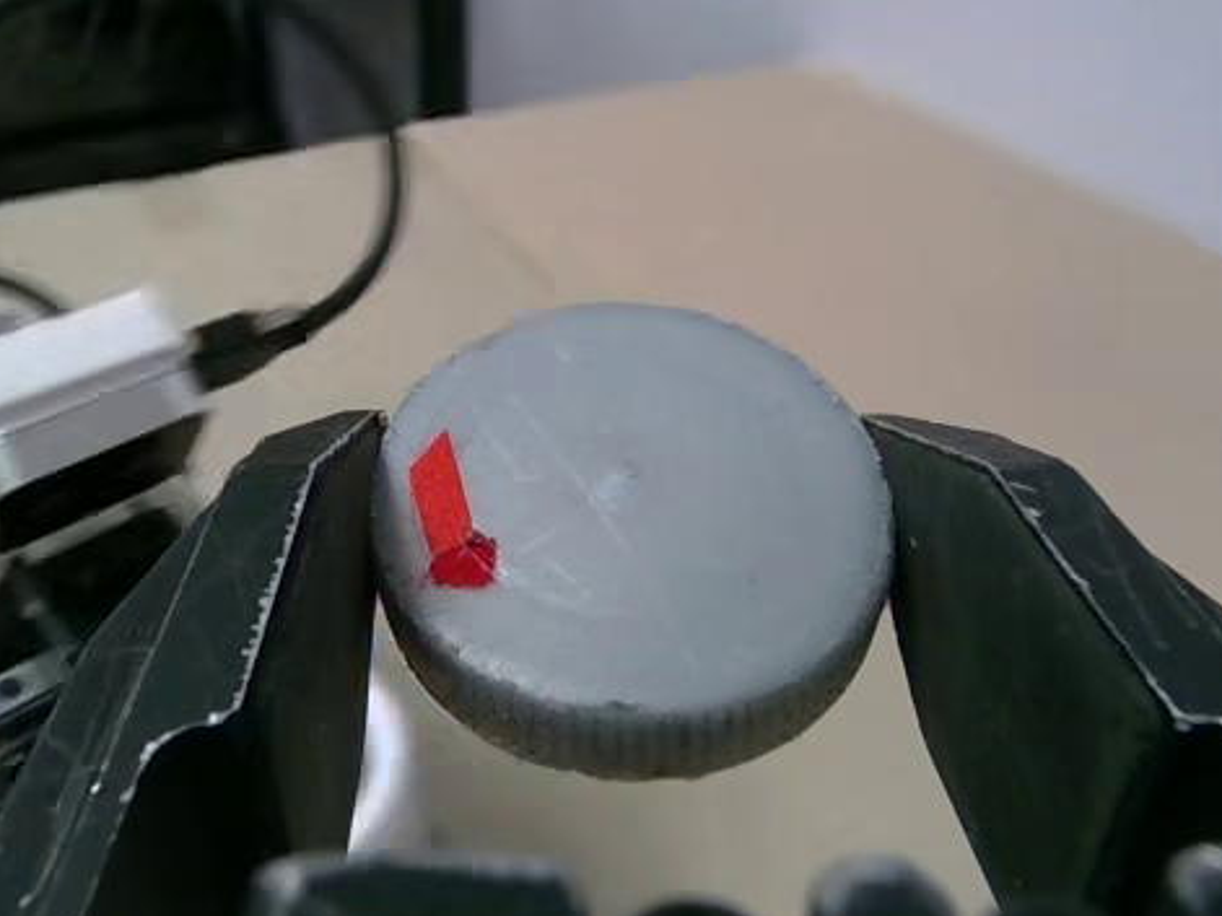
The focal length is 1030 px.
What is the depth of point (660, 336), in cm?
10.3
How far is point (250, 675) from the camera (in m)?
0.061
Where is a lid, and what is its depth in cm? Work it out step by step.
Position in the image: (634, 533)
Edge pixels: (374, 542), (893, 542)
Apparent span = 893 − 374 = 519 px
True span ≈ 4.5 cm
Depth = focal length × true span ÷ apparent span = 1030 × 4.5 ÷ 519 = 8.9 cm
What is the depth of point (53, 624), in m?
0.215
